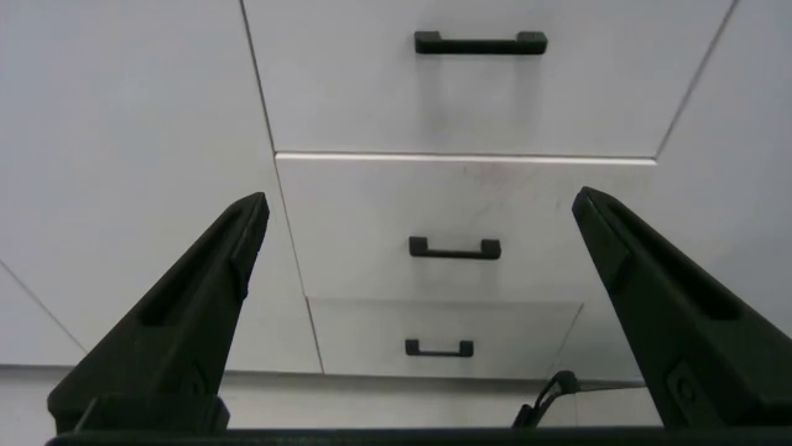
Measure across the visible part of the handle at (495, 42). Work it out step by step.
Physical size ≈ 10.2 cm
Opposite edges: (415, 42), (547, 42)
Size in the image = 547 − 415 = 132 px
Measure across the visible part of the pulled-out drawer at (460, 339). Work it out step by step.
Physical size ≈ 35.6 cm
Opposite edges: (316, 337), (561, 341)
Size in the image = √((561 − 316)² + (341 − 337)²) = 245 px
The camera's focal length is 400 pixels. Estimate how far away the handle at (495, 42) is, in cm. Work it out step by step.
Distance from the camera = focal length × physical size ÷ size in the image = 400 × 10.2 ÷ 132 = 30.9 cm
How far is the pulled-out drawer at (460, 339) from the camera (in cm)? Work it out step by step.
Distance from the camera = focal length × physical size ÷ size in the image = 400 × 35.6 ÷ 245 = 58.1 cm
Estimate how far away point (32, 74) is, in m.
0.349
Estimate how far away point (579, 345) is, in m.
0.583
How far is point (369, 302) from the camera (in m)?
0.534
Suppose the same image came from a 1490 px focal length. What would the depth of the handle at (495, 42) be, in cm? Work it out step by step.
Distance from the camera = focal length × physical size ÷ size in the image = 1490 × 10.2 ÷ 132 = 115.1 cm
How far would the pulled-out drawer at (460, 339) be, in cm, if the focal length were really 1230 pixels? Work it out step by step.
Distance from the camera = focal length × physical size ÷ size in the image = 1230 × 35.6 ÷ 245 = 178.7 cm
